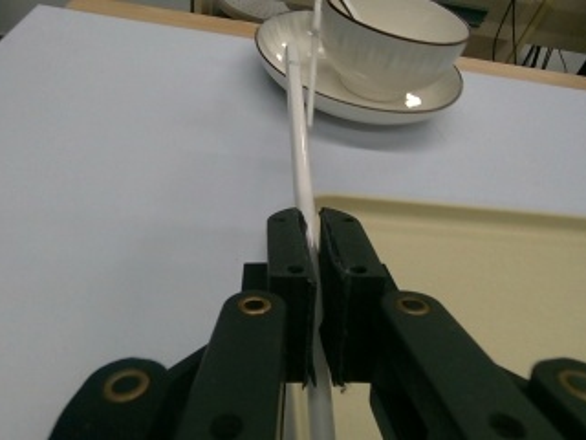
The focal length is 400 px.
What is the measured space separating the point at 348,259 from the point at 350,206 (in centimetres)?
16.1

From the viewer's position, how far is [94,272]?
0.596 feet

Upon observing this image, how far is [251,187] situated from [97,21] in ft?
0.83

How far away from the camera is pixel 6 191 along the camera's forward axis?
0.20m

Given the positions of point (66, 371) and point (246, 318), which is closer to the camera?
point (246, 318)

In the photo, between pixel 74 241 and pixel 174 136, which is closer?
pixel 74 241

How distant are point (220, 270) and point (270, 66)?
0.568 ft

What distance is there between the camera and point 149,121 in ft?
0.88

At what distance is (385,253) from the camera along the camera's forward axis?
8.97 inches

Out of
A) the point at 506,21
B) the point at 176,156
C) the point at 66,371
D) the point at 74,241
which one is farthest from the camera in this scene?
the point at 506,21

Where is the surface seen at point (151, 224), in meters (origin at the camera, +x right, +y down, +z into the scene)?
(-0.076, 0.002, 0.209)

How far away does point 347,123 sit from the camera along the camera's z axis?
0.32 m

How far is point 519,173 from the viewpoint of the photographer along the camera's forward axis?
32.2 centimetres

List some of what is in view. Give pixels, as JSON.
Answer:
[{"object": "thin white chopstick", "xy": [301, 138]}]

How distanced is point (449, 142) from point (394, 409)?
0.982 ft

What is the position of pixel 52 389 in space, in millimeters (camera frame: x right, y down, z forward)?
(-92, 65, 145)

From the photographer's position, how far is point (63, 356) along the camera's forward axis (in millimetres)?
154

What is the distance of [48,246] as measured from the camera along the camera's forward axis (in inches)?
7.30
